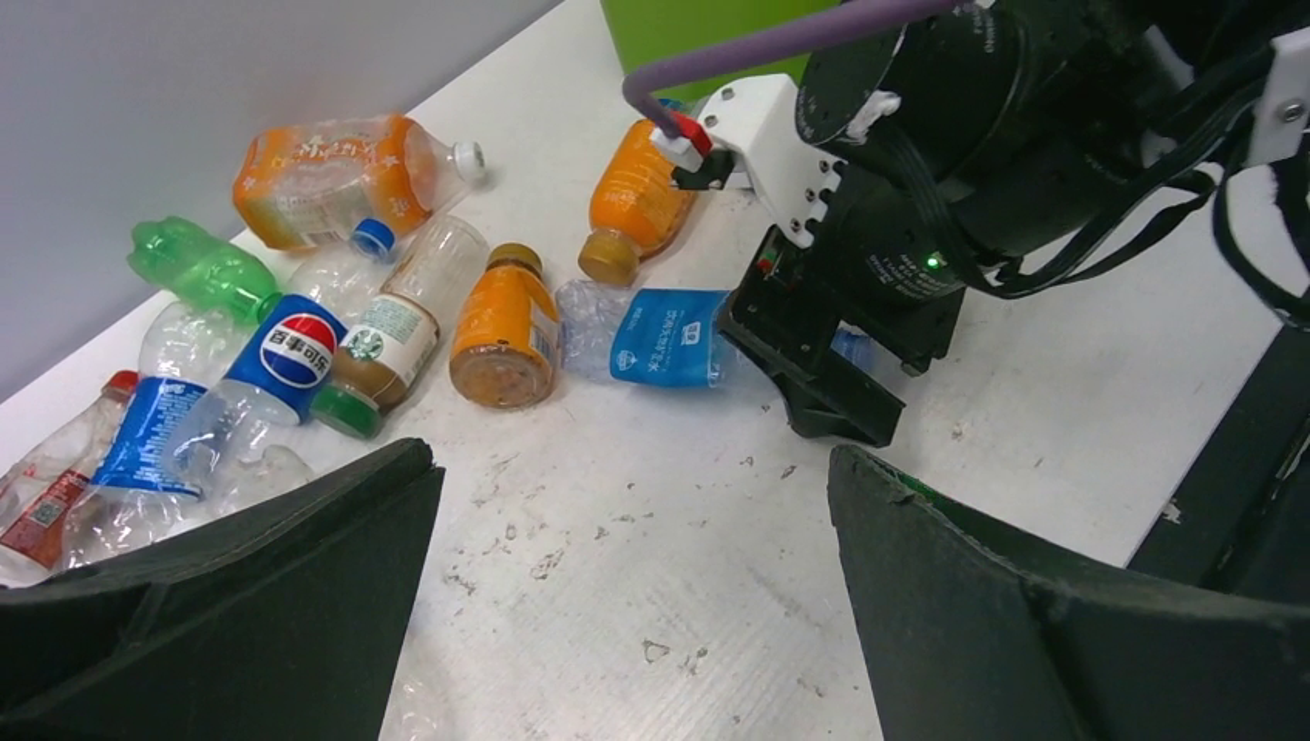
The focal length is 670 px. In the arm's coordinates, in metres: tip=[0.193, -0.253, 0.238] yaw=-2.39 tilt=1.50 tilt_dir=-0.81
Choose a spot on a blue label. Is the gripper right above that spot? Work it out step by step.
Blue label: at (166, 397)
Going straight down, the gripper lands at: (728, 671)
Offset right in the image ≈ -0.365 m
Offset up in the image ≈ 0.172 m
Image right, in the arm's axes = (cos(yaw), sin(yaw)) = (cos(-2.39), sin(-2.39)) = (-0.731, -0.683)
Image up, in the arm's axes = (-sin(yaw), cos(yaw)) = (0.683, -0.731)
Move = offset right * image right + offset up * image up = -0.365 * (-0.731, -0.683) + 0.172 * (0.683, -0.731) = (0.384, 0.124) m
Goal = tip + move = (0.193, -0.253) + (0.384, 0.124) = (0.577, -0.129) m
Length of the move = sqrt(0.384^2 + 0.124^2) = 0.404 m
Lined up (within 0.02 m)? 0.404 >= 0.02, so no
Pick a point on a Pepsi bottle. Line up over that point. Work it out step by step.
Pepsi bottle: at (261, 397)
Going straight down, the gripper lands at: (728, 671)
Offset right in the image ≈ -0.294 m
Offset up in the image ≈ 0.167 m
Image right, in the arm's axes = (cos(yaw), sin(yaw)) = (cos(-2.39), sin(-2.39)) = (-0.731, -0.683)
Image up, in the arm's axes = (-sin(yaw), cos(yaw)) = (0.683, -0.731)
Move = offset right * image right + offset up * image up = -0.294 * (-0.731, -0.683) + 0.167 * (0.683, -0.731) = (0.329, 0.079) m
Goal = tip + move = (0.193, -0.253) + (0.329, 0.079) = (0.522, -0.174) m
Length of the move = sqrt(0.329^2 + 0.079^2) = 0.338 m
Lined up to begin with (within 0.02 m)? 0.338 >= 0.02, so no
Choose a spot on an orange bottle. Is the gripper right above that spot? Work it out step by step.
Orange bottle: at (638, 204)
Going straight down, the gripper lands at: (728, 671)
Offset right in the image ≈ -0.039 m
Offset up in the image ≈ 0.289 m
Image right, in the arm's axes = (cos(yaw), sin(yaw)) = (cos(-2.39), sin(-2.39)) = (-0.731, -0.683)
Image up, in the arm's axes = (-sin(yaw), cos(yaw)) = (0.683, -0.731)
Move = offset right * image right + offset up * image up = -0.039 * (-0.731, -0.683) + 0.289 * (0.683, -0.731) = (0.226, -0.185) m
Goal = tip + move = (0.193, -0.253) + (0.226, -0.185) = (0.419, -0.438) m
Length of the move = sqrt(0.226^2 + (-0.185)^2) = 0.292 m
Lined up (within 0.02 m)? 0.292 >= 0.02, so no
